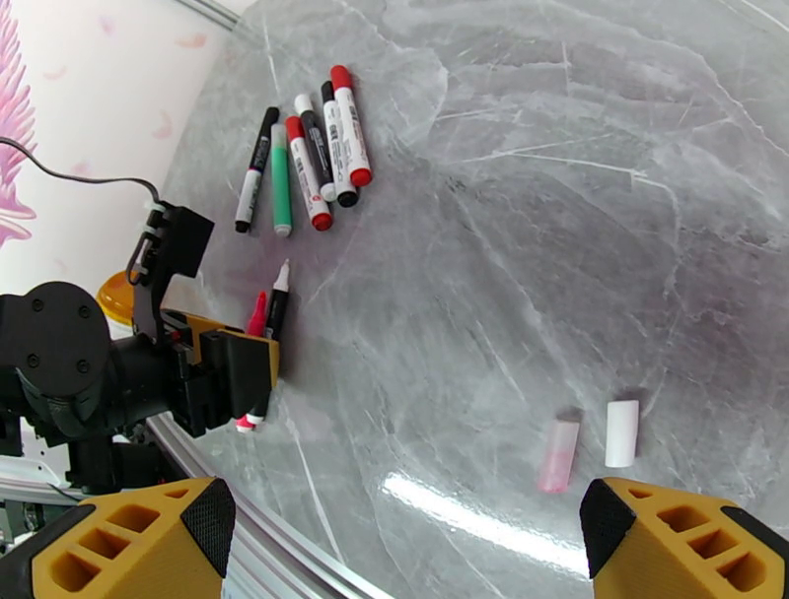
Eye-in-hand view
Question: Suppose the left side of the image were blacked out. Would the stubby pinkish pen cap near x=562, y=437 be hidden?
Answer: no

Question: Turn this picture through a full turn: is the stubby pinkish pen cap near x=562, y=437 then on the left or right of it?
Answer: right

